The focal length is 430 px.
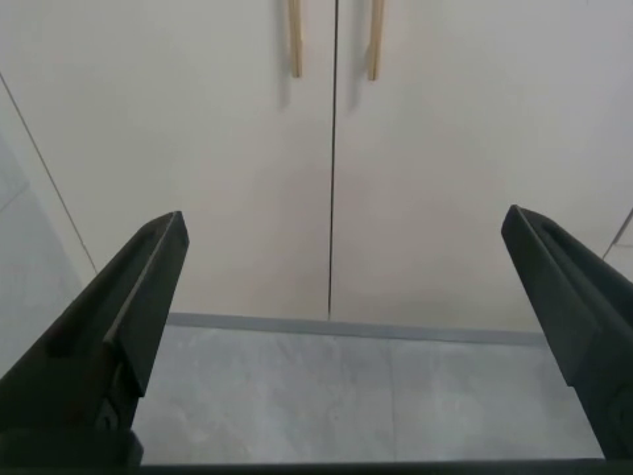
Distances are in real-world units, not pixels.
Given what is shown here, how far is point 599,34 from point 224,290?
601 millimetres

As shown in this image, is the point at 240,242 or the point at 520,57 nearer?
the point at 520,57

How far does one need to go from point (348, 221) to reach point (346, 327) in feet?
1.088

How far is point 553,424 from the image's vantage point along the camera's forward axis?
2.404 feet

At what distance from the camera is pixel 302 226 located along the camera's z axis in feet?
1.996

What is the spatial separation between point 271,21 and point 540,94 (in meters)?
0.295

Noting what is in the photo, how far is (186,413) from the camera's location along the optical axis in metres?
0.740

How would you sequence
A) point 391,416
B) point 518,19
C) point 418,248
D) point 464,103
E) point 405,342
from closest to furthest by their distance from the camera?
point 518,19 < point 464,103 < point 418,248 < point 391,416 < point 405,342

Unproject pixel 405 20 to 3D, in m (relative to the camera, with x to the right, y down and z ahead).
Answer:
(0.086, -0.212, 0.417)

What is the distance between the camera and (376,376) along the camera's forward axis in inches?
31.58

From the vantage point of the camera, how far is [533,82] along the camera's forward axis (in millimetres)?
453

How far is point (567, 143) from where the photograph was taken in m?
0.499

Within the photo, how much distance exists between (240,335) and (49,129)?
508 mm

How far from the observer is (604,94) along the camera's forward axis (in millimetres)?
458

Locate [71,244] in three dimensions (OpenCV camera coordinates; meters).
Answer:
(-0.386, 0.011, 0.663)

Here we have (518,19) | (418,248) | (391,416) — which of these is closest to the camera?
(518,19)

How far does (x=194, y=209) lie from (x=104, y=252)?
0.632 ft

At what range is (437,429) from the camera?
729 millimetres

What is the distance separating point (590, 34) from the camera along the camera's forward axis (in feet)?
1.370

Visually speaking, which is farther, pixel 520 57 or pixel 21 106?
pixel 21 106

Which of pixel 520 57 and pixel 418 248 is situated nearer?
pixel 520 57

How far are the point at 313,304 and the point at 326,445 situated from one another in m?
0.236

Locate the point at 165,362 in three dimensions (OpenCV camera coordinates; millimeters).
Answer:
(-295, 241, 819)
